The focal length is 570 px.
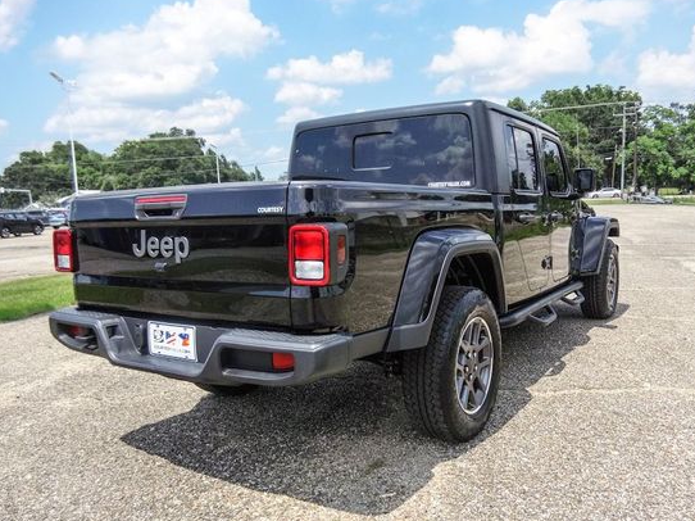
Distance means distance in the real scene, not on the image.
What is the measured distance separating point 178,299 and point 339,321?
866 mm

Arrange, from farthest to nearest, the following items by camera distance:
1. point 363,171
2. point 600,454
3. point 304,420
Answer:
point 363,171 > point 304,420 > point 600,454

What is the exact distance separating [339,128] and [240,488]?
2.73m

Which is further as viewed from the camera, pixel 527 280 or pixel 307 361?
pixel 527 280

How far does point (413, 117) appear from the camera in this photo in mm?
3996

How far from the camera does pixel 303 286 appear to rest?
93.1 inches

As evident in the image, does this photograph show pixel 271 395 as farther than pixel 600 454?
Yes

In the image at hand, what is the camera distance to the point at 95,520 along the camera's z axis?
2.52 metres

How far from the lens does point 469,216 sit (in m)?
3.40

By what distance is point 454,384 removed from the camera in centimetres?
298

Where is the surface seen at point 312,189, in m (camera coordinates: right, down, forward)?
(-0.14, -0.29, 2.32)

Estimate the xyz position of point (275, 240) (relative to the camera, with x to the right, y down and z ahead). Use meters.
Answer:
(-0.31, -0.08, 2.41)

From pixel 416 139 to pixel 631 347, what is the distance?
9.35ft

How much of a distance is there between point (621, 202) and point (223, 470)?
65.2 meters

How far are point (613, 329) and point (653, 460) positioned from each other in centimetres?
316

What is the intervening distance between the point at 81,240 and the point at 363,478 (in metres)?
2.04

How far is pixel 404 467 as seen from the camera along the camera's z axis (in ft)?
9.50

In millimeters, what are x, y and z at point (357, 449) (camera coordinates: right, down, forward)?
(53, 1045, 3111)

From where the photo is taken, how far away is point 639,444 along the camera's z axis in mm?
3082

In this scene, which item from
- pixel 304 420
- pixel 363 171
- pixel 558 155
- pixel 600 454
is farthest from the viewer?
pixel 558 155

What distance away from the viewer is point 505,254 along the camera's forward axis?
12.7ft

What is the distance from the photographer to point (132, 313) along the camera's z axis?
3023mm

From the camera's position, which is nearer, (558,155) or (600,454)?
(600,454)
